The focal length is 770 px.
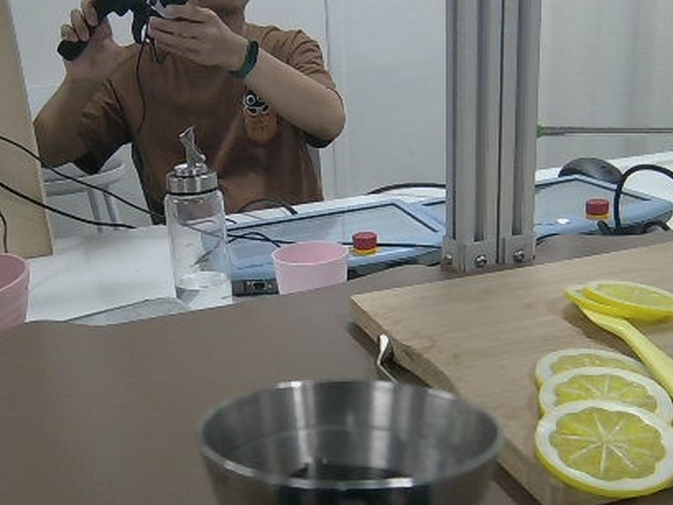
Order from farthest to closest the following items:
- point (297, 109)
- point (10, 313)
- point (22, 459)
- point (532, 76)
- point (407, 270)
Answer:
point (297, 109), point (10, 313), point (407, 270), point (532, 76), point (22, 459)

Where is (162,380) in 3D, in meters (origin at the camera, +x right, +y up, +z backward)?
(-0.105, -0.077, -0.453)

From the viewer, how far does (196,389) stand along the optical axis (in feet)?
1.441

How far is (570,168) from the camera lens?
130.9 centimetres

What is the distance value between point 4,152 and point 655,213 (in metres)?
0.884

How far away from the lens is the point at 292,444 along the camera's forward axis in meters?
0.183

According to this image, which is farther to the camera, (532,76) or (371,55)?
(371,55)

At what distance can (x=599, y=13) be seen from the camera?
2652 mm

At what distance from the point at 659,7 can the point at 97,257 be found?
6.794ft

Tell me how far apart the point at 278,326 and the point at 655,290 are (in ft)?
0.792

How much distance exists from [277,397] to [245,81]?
4.040ft

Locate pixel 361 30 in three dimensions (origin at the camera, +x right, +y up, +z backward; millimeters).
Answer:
(78, 725, -2549)

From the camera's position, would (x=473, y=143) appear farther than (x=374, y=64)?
No

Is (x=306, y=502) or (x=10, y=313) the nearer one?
(x=306, y=502)

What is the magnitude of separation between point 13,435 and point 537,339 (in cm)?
29.5

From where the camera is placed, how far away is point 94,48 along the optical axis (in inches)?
48.16

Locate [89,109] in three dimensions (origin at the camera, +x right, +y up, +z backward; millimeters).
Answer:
(-486, 282, -1494)

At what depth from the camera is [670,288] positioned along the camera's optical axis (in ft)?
1.668

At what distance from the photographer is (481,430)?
178 mm

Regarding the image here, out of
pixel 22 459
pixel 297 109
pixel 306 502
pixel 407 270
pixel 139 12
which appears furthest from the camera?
pixel 297 109

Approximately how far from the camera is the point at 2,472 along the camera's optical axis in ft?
1.195

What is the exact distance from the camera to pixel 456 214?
58.7 cm

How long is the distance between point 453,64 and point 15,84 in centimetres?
73.1
